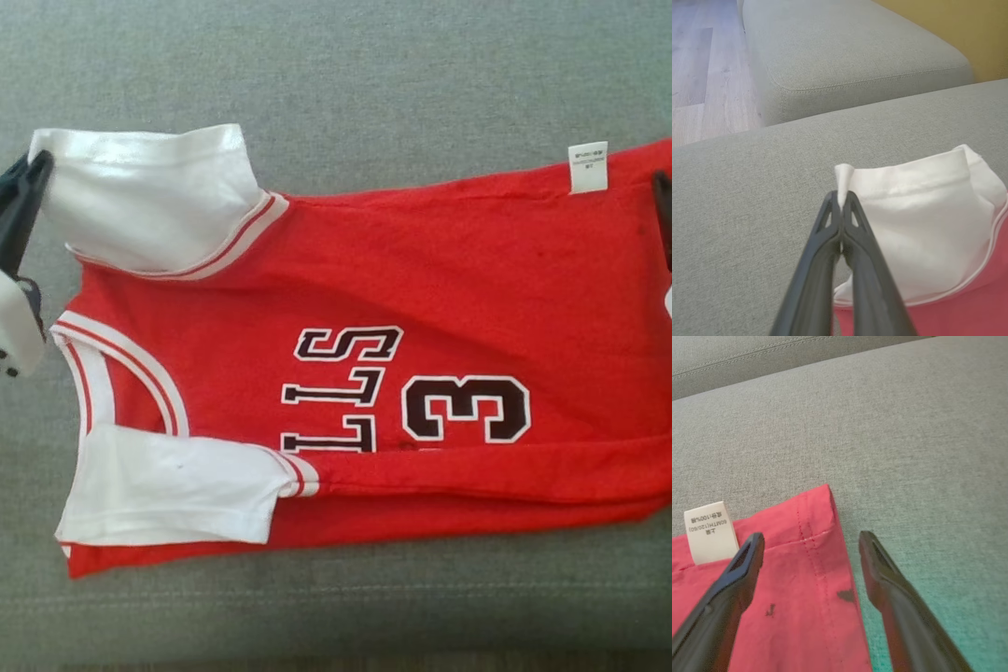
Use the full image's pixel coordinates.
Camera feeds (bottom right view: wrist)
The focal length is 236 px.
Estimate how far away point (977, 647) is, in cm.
9.8
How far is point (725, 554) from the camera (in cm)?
14.2
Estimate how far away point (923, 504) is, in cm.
13.6
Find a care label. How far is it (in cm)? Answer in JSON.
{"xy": [709, 531], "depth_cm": 14.4}
